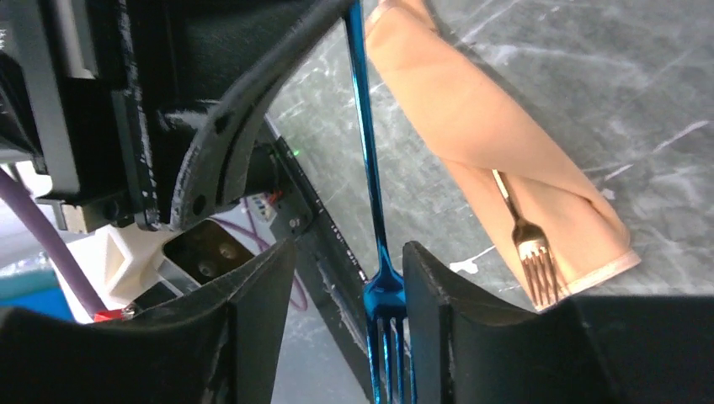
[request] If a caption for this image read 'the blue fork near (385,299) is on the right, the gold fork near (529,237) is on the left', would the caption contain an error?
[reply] yes
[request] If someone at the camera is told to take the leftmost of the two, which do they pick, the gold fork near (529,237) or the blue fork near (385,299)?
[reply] the blue fork
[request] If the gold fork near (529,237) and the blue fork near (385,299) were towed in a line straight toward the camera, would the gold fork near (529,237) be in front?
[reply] no
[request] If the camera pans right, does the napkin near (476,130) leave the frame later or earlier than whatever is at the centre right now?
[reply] later
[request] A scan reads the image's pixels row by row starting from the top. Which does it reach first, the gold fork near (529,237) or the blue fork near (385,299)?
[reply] the gold fork
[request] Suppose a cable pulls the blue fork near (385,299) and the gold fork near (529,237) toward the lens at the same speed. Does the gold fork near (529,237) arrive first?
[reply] no
